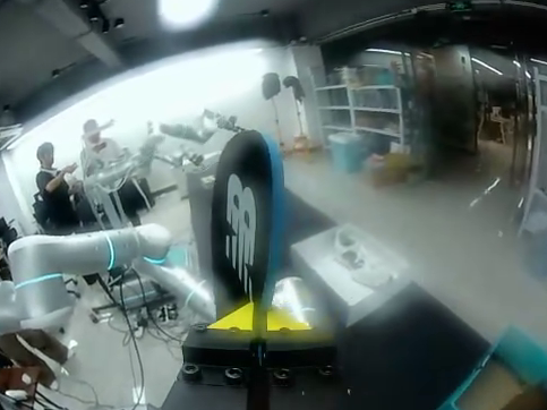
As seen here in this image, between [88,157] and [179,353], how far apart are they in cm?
167.7

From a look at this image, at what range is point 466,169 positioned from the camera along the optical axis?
323.7 centimetres

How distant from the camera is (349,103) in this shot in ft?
12.750

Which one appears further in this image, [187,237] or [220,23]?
[220,23]

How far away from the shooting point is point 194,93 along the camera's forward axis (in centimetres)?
387.1

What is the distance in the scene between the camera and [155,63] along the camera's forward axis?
11.102 feet

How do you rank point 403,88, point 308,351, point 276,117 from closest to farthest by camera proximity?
1. point 308,351
2. point 403,88
3. point 276,117

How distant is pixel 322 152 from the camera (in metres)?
5.276

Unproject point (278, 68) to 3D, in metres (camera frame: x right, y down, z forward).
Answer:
(0.119, -2.818, 4.360)

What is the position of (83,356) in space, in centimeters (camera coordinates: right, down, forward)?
(-166.0, 130.9, 126.5)

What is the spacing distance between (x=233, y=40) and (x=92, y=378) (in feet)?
17.636

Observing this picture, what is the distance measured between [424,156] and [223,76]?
3772 mm

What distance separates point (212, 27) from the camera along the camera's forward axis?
3524mm

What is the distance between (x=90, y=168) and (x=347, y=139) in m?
3.541

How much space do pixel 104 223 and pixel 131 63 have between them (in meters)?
3.246

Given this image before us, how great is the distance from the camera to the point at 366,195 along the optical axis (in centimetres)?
308.9

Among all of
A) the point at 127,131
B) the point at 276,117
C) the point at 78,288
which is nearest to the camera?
the point at 78,288

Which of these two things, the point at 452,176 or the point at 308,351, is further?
the point at 452,176

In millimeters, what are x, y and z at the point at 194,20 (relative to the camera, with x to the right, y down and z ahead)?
(-1390, -3405, 3240)

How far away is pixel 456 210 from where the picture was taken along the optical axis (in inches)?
91.15

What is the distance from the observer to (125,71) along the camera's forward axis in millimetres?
3185

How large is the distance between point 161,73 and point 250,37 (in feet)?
6.166

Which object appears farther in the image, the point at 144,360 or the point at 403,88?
the point at 403,88
